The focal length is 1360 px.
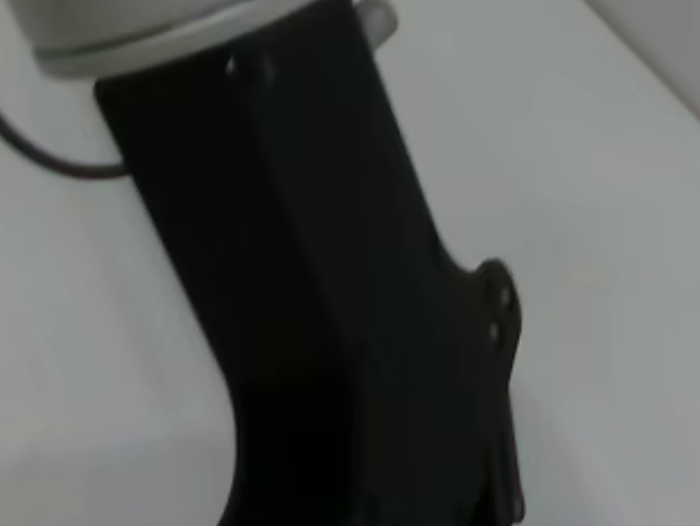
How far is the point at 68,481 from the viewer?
40.7cm

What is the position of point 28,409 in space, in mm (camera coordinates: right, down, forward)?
(-96, 44, 425)

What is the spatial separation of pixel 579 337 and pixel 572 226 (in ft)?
0.195

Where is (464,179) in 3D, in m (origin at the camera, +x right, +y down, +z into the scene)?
(0.044, -0.032, 0.528)

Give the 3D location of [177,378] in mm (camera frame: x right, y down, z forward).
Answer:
(-54, 36, 439)

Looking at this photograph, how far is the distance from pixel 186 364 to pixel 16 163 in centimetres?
11.9

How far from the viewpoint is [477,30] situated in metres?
0.609

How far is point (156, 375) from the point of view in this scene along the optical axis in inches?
17.28

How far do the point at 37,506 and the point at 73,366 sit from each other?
54 mm

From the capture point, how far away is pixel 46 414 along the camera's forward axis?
1.391 ft

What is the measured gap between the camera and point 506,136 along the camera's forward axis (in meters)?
0.552

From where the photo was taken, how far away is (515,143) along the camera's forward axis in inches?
21.62

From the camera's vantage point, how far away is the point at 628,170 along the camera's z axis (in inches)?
21.41

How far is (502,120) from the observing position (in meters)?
0.560

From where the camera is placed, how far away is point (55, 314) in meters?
0.455
